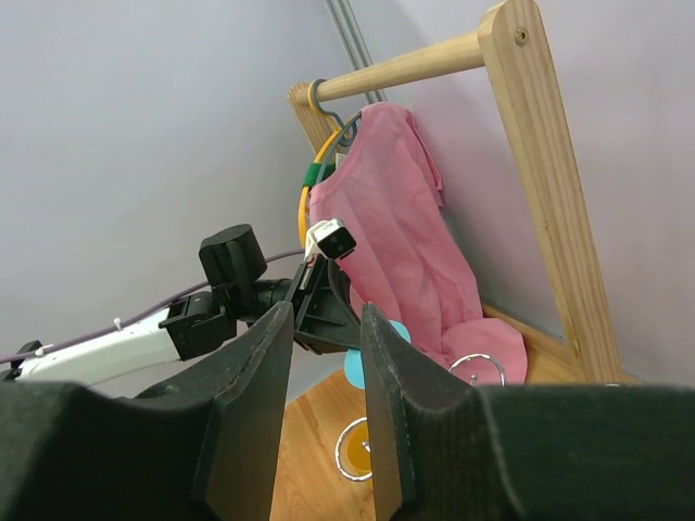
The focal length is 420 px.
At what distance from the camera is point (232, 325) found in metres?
0.52

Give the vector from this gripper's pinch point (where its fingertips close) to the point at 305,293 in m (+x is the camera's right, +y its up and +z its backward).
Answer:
(-0.037, -0.021, -0.329)

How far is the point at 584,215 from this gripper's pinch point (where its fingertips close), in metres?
0.31

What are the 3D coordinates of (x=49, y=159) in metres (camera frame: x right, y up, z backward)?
(-0.510, 0.171, -0.722)

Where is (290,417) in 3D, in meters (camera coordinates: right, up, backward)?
(-0.117, -0.347, -0.915)

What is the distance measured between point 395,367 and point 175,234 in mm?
824

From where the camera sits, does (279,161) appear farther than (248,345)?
Yes

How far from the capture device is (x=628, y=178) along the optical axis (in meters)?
0.50

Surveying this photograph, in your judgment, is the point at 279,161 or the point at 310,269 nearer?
the point at 310,269

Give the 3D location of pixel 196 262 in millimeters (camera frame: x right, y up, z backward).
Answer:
(-303, -9, -862)

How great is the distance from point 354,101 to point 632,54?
542 millimetres

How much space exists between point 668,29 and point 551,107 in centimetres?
18.2

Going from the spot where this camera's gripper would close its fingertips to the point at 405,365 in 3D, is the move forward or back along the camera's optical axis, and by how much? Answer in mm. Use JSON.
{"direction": "back", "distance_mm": 60}

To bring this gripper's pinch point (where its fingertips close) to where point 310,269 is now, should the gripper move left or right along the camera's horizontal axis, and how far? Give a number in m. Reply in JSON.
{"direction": "left", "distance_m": 0.033}

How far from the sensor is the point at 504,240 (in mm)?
782

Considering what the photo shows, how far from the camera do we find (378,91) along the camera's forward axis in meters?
0.88

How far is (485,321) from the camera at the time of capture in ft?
2.66

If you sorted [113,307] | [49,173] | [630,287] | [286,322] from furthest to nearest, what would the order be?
[113,307] > [49,173] > [630,287] > [286,322]

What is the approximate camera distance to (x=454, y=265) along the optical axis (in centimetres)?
86.8

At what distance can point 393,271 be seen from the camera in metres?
0.79

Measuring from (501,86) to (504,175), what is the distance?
402 mm

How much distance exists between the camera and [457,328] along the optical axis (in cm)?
83.5

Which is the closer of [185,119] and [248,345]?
[248,345]

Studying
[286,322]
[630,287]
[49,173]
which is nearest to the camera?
[286,322]

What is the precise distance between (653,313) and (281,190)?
0.68 metres

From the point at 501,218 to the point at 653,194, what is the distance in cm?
28.6

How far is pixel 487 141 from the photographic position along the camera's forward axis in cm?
68.1
